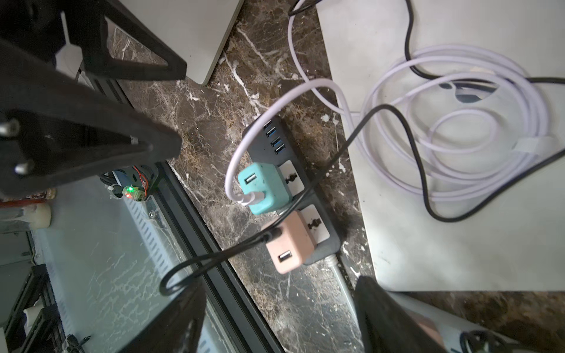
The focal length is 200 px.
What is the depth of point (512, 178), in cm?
14.6
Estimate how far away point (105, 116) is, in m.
0.091
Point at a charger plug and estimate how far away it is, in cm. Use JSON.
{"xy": [291, 248], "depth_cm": 15.9}
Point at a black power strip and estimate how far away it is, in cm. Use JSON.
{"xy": [273, 148], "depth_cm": 21.6}
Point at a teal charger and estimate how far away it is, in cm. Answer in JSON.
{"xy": [262, 177], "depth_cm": 17.3}
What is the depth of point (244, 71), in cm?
27.5
